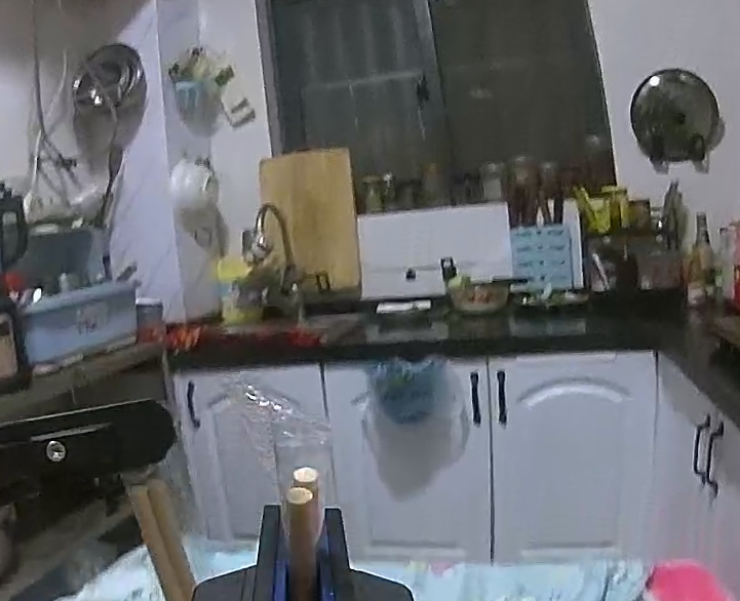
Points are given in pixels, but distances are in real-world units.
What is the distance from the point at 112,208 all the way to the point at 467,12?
1.388 metres

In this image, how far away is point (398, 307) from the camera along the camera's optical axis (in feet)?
6.538

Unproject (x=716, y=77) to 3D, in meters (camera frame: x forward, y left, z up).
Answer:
(1.720, -1.123, 0.739)

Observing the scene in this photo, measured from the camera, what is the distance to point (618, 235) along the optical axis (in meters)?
1.804

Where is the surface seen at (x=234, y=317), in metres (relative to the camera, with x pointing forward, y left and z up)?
(2.091, 0.454, -0.054)

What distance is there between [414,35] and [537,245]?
88.1cm

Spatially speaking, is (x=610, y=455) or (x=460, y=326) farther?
(x=460, y=326)

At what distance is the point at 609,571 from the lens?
662 millimetres

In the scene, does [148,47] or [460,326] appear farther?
[148,47]

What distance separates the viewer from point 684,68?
1752 mm

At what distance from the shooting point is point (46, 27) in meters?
1.670

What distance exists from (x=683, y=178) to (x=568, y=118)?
0.424 meters

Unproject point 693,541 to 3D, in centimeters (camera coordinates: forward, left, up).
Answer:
(101.7, -62.5, -42.9)

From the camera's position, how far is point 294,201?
6.824 ft

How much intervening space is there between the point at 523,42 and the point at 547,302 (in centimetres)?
90.5

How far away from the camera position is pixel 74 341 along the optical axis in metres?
1.368

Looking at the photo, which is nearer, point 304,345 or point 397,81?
point 304,345

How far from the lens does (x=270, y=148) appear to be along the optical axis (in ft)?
6.983

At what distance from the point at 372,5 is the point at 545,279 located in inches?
46.25

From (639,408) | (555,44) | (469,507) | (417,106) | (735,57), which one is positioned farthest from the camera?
(417,106)

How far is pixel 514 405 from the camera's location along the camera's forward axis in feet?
4.796

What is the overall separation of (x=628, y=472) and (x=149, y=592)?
1.167m

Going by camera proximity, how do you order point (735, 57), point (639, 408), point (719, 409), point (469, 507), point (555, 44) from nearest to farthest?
1. point (719, 409)
2. point (639, 408)
3. point (469, 507)
4. point (735, 57)
5. point (555, 44)
